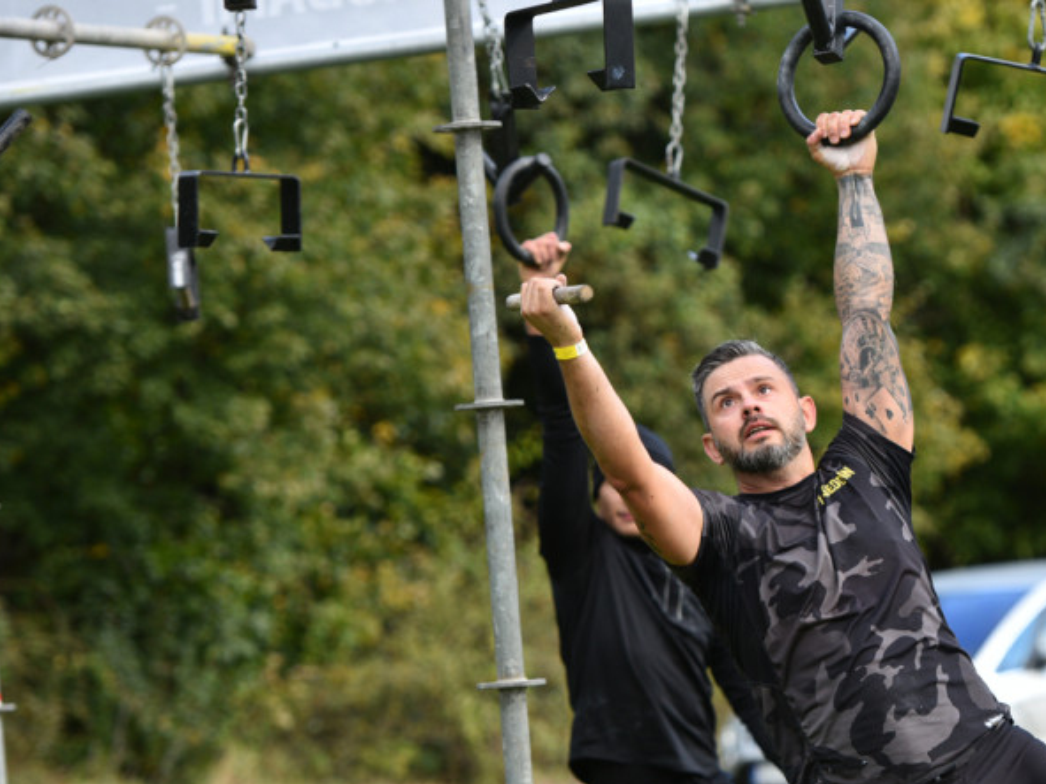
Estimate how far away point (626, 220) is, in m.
9.445
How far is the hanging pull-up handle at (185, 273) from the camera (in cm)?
1021.1
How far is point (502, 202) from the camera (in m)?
7.711
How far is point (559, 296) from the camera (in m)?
6.879
